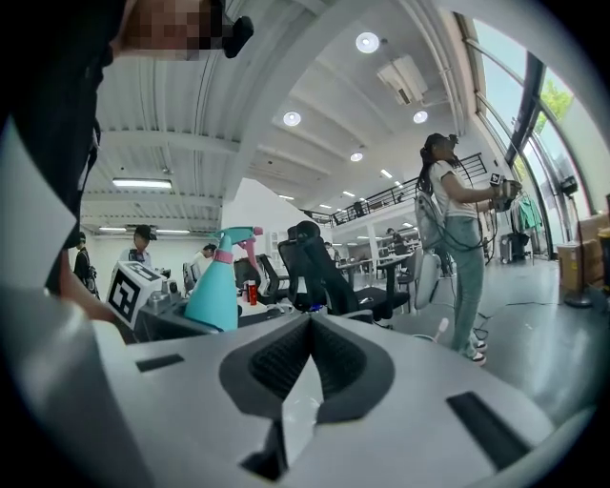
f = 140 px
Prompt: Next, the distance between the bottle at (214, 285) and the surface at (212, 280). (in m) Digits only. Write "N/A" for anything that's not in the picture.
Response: 0.01

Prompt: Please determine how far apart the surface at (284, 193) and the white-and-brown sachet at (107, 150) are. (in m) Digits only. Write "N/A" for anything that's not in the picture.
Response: N/A

